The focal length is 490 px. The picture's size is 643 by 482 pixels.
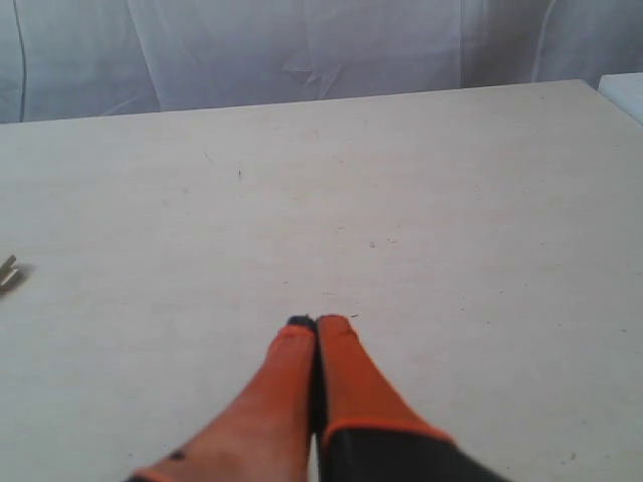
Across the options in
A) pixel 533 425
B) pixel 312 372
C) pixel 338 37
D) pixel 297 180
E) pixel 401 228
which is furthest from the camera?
pixel 338 37

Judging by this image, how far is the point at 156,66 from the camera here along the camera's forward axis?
778 millimetres

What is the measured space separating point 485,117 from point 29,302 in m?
0.507

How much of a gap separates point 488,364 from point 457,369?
2.0cm

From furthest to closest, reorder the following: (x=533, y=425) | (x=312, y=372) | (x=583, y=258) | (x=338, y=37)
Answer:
1. (x=338, y=37)
2. (x=583, y=258)
3. (x=533, y=425)
4. (x=312, y=372)

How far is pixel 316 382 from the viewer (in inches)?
3.93

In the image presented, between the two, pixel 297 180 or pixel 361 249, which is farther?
pixel 297 180

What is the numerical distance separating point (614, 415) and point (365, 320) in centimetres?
15.5

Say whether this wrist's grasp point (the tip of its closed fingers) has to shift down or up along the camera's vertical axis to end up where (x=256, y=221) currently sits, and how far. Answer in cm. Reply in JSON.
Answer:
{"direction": "up", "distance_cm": 3.2}

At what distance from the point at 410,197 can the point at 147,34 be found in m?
0.515

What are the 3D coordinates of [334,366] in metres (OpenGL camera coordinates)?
(0.003, -0.027, -0.091)

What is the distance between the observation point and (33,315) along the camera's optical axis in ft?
1.237

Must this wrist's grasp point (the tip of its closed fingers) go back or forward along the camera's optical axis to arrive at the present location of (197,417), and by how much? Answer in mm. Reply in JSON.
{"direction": "forward", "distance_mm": 178}

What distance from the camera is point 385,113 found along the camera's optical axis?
0.626m

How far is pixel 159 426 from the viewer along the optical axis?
295 mm

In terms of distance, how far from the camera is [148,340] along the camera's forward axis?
0.349 metres

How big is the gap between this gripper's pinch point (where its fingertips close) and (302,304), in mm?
248

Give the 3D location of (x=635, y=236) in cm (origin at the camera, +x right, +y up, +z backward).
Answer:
(25.3, -1.2, -40.0)

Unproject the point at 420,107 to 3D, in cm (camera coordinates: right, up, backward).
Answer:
(12.8, 14.4, -63.2)

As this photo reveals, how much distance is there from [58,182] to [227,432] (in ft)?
1.796

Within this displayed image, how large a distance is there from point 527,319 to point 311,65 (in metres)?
0.545

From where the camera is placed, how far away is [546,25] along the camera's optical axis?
723mm

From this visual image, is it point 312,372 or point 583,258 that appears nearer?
point 312,372

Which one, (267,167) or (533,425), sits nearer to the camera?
(533,425)

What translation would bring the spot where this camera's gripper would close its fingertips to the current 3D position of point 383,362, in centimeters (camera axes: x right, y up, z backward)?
(4.1, -5.9, -19.9)

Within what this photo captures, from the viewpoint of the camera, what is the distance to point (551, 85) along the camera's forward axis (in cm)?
65.6

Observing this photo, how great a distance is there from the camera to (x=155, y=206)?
490 millimetres
